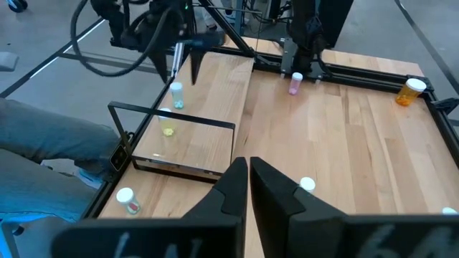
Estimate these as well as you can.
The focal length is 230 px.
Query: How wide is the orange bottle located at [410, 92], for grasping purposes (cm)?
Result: 5.0 centimetres
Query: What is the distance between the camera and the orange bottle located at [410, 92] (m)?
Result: 0.625 metres
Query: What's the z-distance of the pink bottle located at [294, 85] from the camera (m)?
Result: 0.648 metres
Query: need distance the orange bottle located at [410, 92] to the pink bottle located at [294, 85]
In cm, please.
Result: 31.6 centimetres
